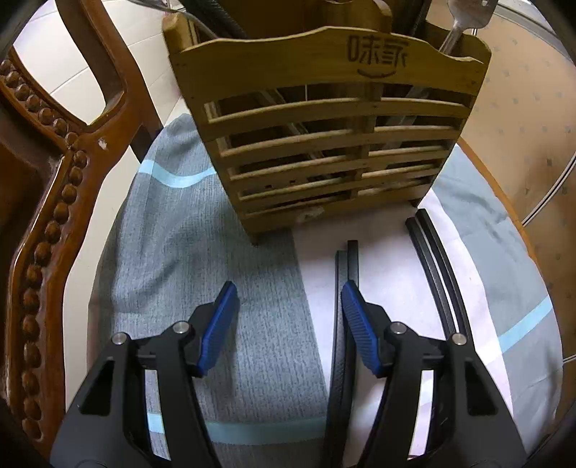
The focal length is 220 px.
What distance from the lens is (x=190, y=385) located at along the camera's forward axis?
0.165ft

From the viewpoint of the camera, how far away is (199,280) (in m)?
0.137

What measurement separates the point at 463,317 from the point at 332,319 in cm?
9.3

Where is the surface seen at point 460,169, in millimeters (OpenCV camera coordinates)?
(176, -60, 169)

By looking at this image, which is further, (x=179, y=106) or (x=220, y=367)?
(x=179, y=106)

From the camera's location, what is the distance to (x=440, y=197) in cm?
15.7

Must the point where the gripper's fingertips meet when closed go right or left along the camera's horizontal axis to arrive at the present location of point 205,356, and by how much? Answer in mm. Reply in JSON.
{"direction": "left", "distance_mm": 29}

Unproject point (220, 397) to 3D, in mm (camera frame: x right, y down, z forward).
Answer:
(-39, 98, 96)

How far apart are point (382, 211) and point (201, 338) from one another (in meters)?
0.143

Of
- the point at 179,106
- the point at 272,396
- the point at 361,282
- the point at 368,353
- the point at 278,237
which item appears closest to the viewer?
the point at 368,353

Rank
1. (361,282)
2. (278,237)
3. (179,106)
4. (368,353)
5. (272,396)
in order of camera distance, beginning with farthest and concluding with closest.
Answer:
(179,106)
(278,237)
(361,282)
(272,396)
(368,353)

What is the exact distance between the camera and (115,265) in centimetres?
12.6

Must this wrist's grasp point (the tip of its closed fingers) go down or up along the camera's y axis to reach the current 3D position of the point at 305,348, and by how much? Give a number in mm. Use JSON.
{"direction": "down", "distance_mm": 33}

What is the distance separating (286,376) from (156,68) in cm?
153.0

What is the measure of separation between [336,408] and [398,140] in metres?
0.145

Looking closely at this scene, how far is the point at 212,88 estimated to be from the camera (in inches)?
2.22

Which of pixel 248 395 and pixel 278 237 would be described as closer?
pixel 248 395

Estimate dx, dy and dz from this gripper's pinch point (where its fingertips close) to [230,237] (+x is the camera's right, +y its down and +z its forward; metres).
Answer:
(-0.040, -0.028, 0.022)

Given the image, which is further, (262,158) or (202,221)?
(202,221)

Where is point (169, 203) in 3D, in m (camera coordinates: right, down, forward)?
(-0.100, -0.020, 0.166)

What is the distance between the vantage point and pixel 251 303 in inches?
5.04

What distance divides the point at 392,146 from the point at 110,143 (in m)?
0.187

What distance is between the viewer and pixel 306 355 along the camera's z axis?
0.109 m

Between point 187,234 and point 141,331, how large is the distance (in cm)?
8.0

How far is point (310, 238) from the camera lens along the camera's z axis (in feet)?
0.485

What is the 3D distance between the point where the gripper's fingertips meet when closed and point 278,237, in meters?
0.035

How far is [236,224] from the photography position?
158mm
